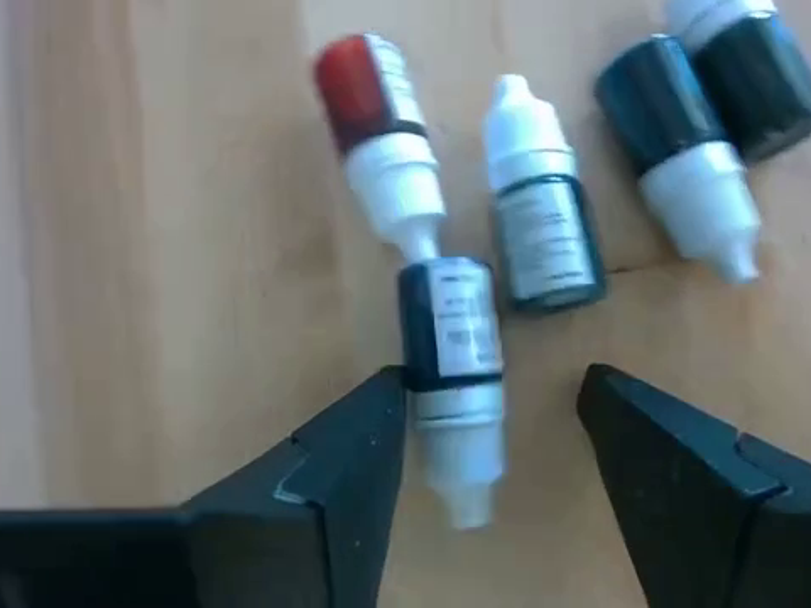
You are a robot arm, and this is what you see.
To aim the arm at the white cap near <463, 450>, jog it 10 mm left and 1 mm down.
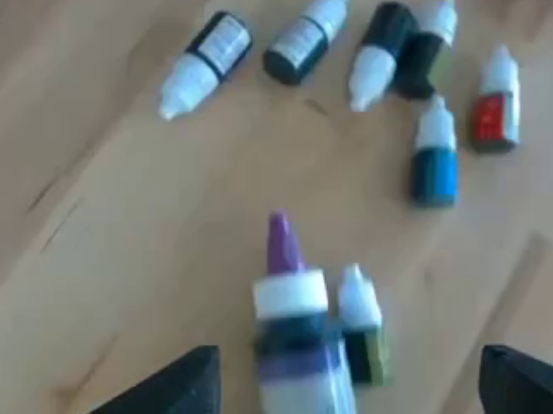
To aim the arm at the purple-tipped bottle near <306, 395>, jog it 13 mm left and 51 mm down.
